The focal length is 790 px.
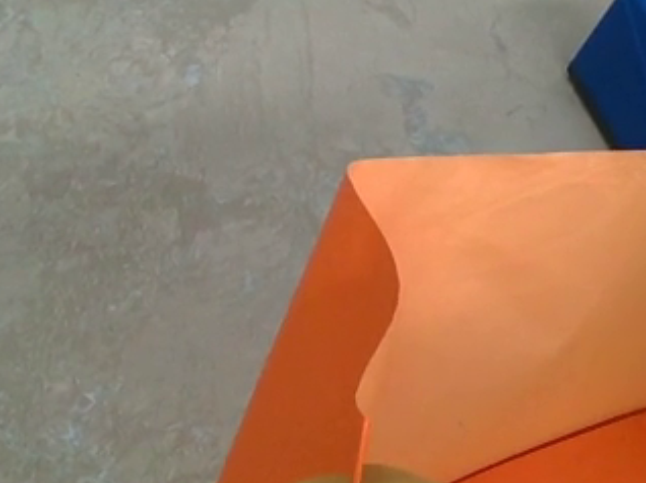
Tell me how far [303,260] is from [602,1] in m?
0.312

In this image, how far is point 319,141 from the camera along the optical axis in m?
0.384

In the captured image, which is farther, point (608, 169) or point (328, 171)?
point (328, 171)

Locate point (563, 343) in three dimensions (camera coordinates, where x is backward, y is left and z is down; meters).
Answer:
(-0.150, -0.046, 0.019)

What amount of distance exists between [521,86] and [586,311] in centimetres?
32.1

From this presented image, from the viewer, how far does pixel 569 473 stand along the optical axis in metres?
0.165

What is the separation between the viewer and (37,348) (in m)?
0.292

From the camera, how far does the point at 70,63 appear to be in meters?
0.371

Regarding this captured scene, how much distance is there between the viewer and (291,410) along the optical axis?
0.109 metres

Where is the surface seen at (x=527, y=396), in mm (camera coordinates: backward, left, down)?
(-153, -40, 30)

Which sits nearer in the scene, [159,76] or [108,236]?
[108,236]

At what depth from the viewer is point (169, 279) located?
32.1cm

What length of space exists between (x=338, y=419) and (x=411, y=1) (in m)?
0.404

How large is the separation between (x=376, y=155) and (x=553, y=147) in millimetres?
105

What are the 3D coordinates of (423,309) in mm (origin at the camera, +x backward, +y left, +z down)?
(-131, -17, 11)

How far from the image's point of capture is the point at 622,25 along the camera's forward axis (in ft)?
1.362

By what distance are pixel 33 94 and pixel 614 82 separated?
29.9cm

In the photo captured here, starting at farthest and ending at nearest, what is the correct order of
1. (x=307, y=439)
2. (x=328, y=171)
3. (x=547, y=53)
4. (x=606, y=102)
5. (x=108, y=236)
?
1. (x=547, y=53)
2. (x=606, y=102)
3. (x=328, y=171)
4. (x=108, y=236)
5. (x=307, y=439)

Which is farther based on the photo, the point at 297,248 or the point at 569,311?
the point at 297,248

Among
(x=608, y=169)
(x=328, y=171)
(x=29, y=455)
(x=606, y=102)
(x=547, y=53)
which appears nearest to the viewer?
(x=608, y=169)

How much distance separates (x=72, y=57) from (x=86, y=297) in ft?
0.424

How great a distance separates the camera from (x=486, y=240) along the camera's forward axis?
5.19 inches

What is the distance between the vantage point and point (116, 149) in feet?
1.150
